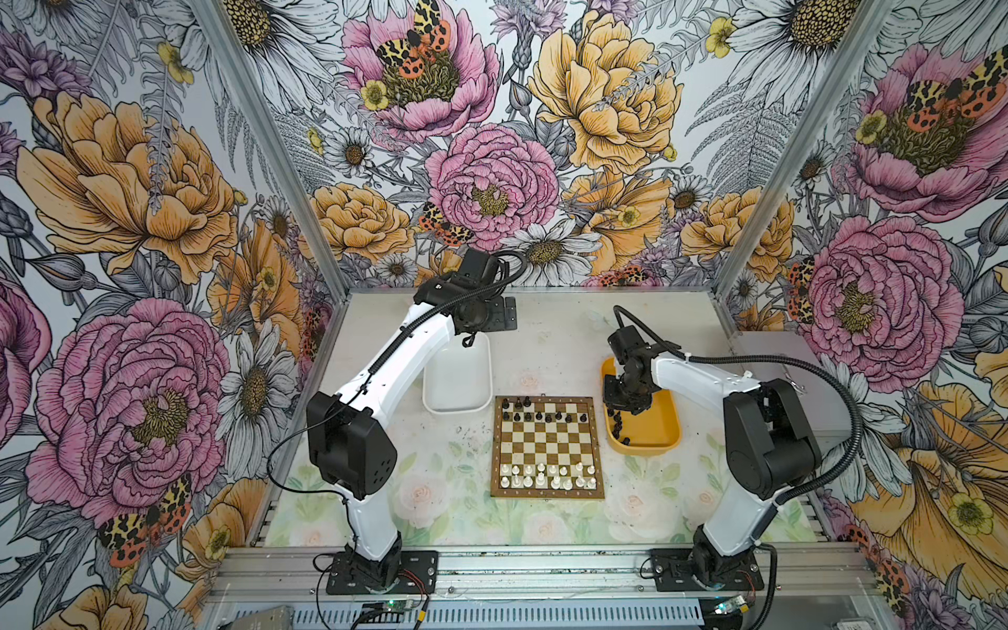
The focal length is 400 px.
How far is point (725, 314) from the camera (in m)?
1.255
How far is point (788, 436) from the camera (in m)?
0.511
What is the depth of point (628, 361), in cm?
73.7
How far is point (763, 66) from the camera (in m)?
0.827
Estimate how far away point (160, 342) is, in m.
0.638
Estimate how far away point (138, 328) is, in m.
0.600
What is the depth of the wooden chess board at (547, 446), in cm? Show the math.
Real size ≈ 24.1 cm
Edge pixels: (494, 446), (600, 447)
Apparent size = √((600 - 494)² + (447 - 446)²) = 106 px
Depth = focal length · real size / apparent size = 400 · 24.1 / 106 = 90.9 cm
